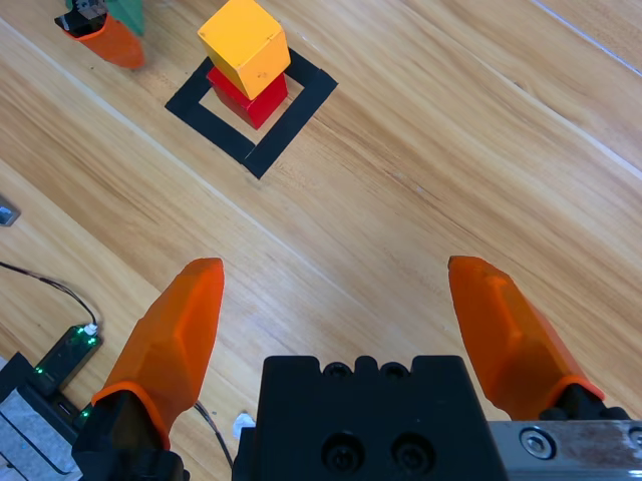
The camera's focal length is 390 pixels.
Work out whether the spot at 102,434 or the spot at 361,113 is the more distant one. the spot at 361,113
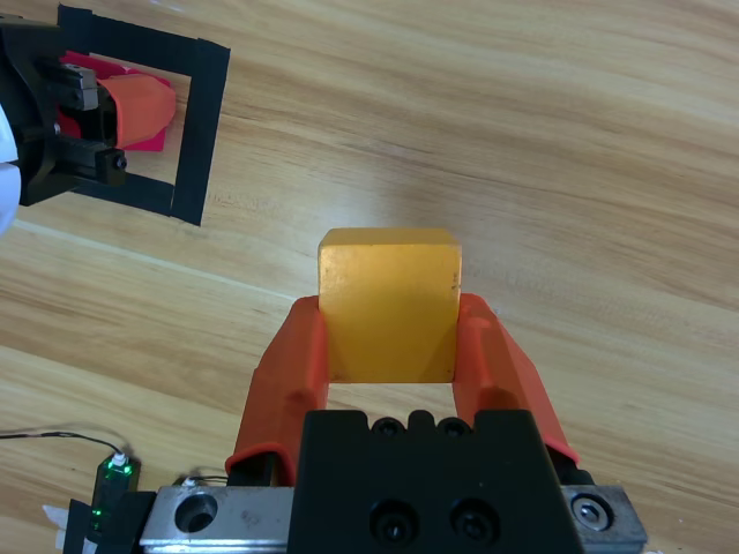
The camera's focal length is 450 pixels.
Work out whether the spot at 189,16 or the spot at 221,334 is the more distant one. the spot at 221,334
